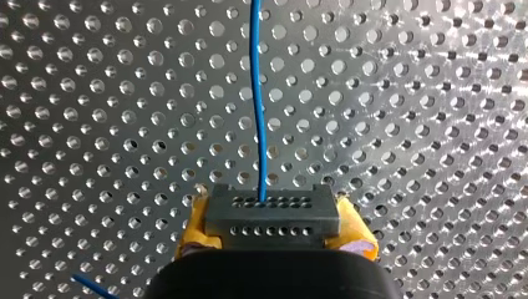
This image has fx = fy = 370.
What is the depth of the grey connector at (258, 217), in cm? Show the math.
Actual size ~ 4.3 cm
Endpoints: (204, 217), (338, 217)
Size in pixels = 338 - 204 = 134 px
Distance = focal length * actual size / size in pixels = 370 * 4.3 / 134 = 11.9 cm
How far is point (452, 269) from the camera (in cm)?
28.6
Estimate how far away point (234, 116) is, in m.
0.26
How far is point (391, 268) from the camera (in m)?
0.29
